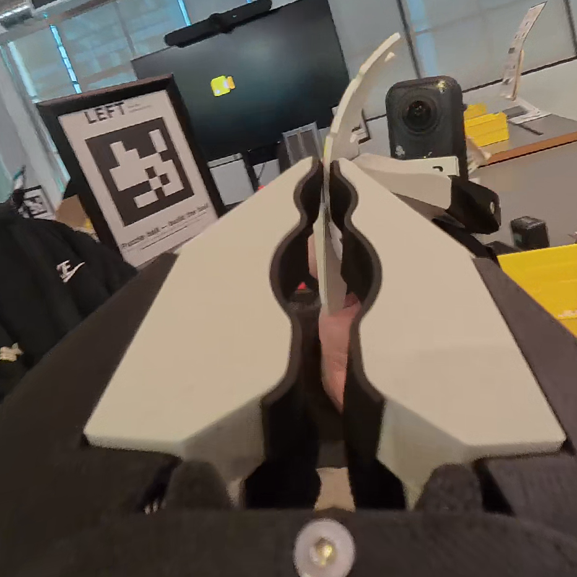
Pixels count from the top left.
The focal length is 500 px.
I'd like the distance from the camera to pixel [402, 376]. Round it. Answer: I'd say 0.07 metres.
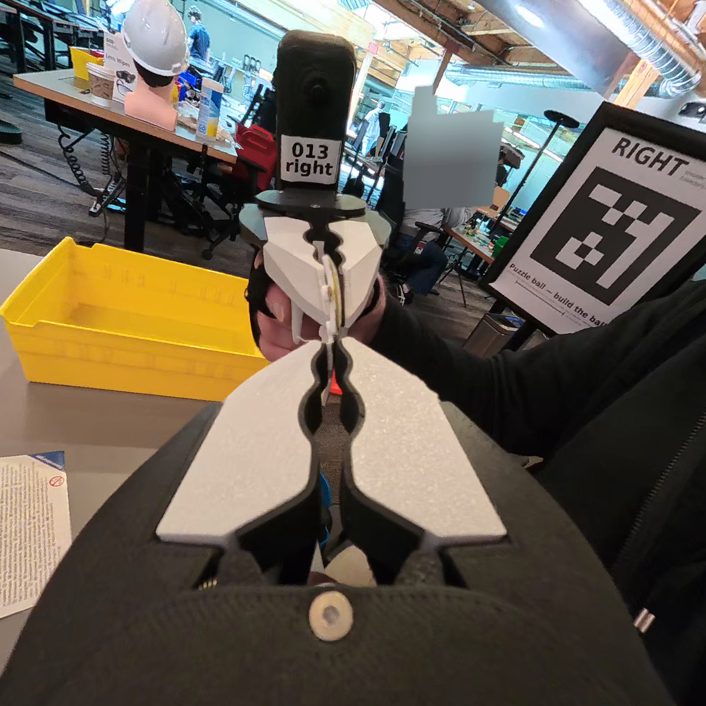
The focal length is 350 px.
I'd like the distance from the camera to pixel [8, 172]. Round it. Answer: I'd say 2.33 metres.
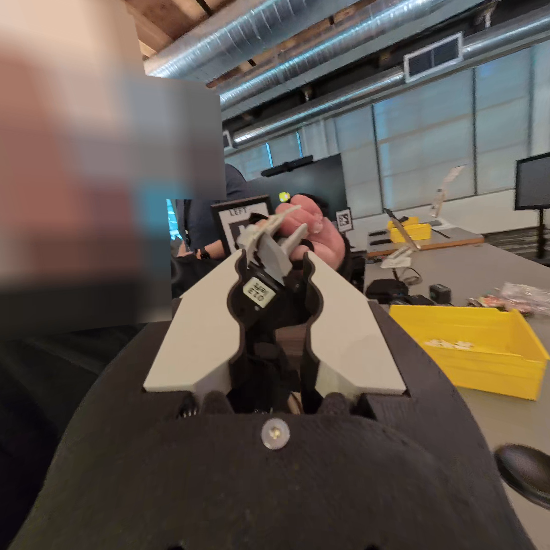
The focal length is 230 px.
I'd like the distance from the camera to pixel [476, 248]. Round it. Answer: I'd say 1.48 metres.
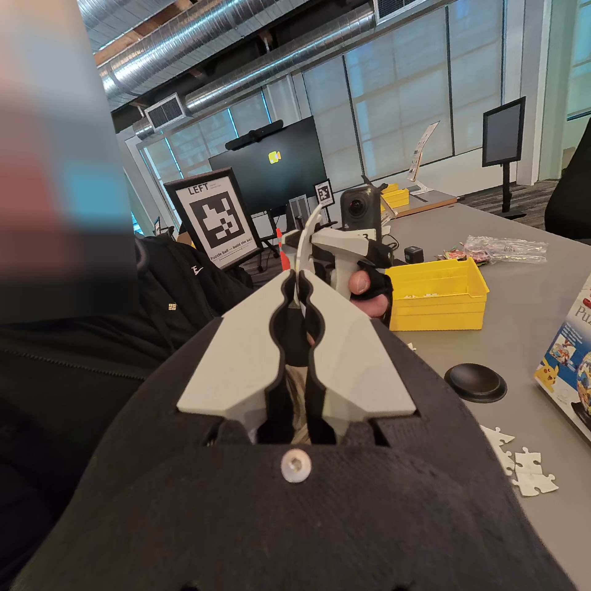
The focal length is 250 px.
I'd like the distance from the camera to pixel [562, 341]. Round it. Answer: I'd say 0.36 metres.
